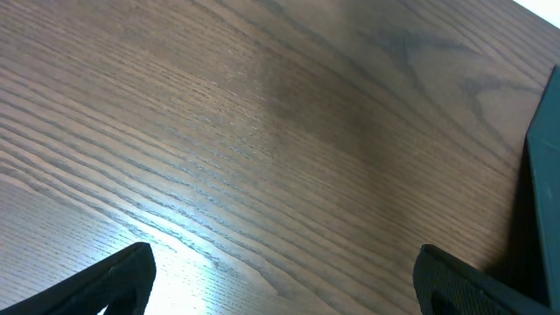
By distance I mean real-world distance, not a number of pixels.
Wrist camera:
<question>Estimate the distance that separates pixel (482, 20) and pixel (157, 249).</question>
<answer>Approximately 37.3 cm.</answer>
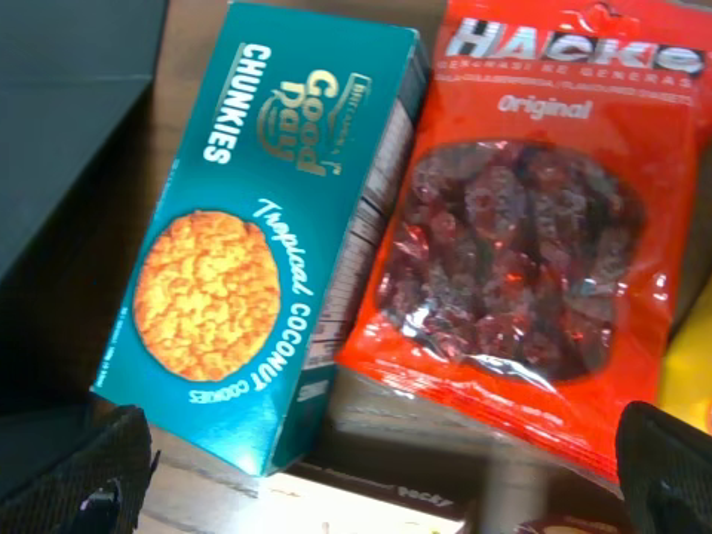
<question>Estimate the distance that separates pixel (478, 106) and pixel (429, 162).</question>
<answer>Approximately 2.6 cm.</answer>
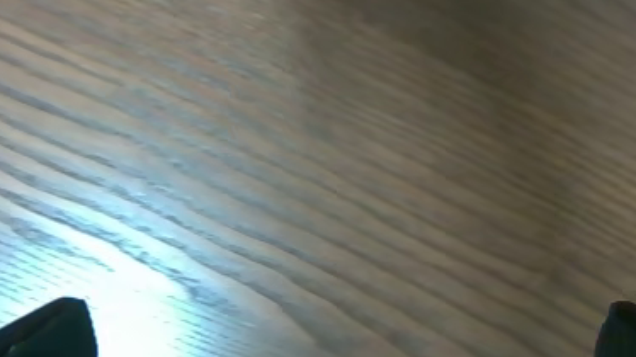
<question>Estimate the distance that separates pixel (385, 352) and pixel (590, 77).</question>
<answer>Approximately 16.2 cm.</answer>
